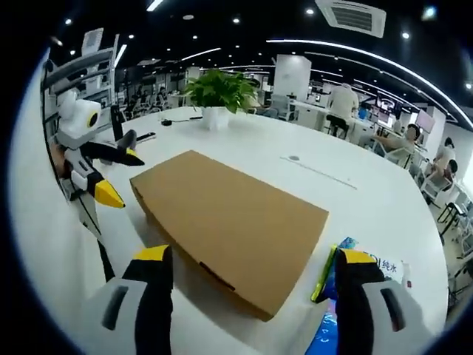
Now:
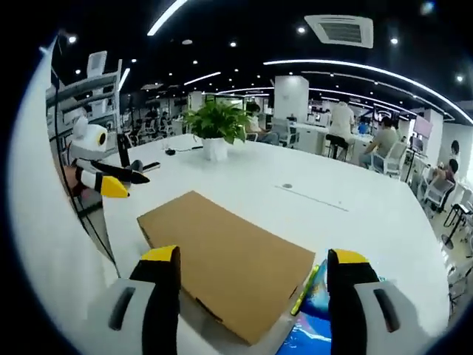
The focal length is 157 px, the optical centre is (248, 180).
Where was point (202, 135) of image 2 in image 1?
[203, 104]
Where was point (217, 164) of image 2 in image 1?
[218, 133]
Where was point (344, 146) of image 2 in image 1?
[345, 128]
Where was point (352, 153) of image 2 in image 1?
[351, 136]
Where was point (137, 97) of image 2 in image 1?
[133, 72]
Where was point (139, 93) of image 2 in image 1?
[135, 68]
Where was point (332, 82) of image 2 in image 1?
[336, 65]
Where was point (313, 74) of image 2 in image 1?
[317, 55]
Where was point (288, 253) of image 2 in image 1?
[316, 226]
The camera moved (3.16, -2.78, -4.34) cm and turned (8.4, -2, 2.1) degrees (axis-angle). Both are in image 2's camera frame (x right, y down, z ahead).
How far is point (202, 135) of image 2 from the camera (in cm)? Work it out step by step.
Same point in image 1: (203, 104)
Lens distortion: too large to triangulate
Depth by eye ≈ 76.0 cm
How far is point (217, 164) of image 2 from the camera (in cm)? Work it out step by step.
Same point in image 1: (218, 133)
Lens distortion: small
With the camera's turn undone = (218, 133) rotated by (-8.4, 2, -2.1) degrees = (223, 158)
Shift in x = 223 - 217 = 6 px, too small to triangulate
Depth by eye ≈ 78.2 cm
